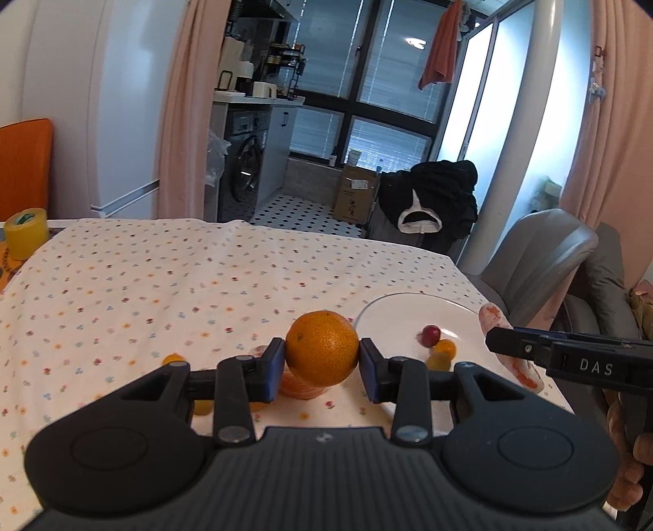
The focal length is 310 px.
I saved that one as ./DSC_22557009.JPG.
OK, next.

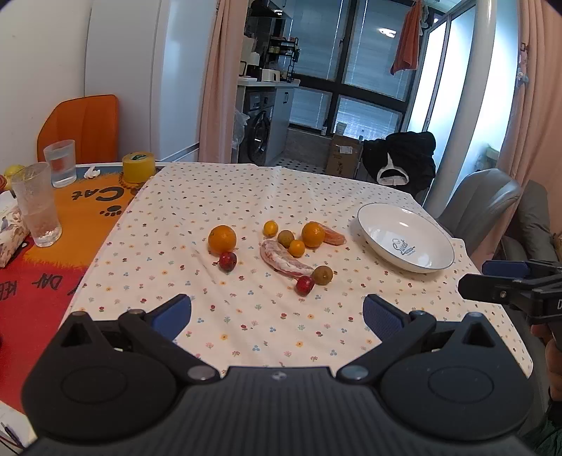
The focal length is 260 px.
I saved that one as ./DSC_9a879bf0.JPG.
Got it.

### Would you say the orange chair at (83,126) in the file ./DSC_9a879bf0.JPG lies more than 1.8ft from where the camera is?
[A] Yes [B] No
A

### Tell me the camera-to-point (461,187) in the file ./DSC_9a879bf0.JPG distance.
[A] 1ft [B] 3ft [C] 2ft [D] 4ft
D

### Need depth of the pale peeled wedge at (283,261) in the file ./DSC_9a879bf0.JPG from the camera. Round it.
1ft

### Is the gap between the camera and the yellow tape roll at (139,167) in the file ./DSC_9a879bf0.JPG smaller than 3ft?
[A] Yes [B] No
A

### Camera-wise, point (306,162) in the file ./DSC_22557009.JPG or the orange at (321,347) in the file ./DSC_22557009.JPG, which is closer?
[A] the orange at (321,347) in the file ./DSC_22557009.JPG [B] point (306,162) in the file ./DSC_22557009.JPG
A

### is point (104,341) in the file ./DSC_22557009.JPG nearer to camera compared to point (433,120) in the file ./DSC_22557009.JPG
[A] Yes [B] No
A

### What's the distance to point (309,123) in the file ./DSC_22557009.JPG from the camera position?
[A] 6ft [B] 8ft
B

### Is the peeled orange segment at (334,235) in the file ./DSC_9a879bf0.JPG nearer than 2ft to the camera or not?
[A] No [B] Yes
B

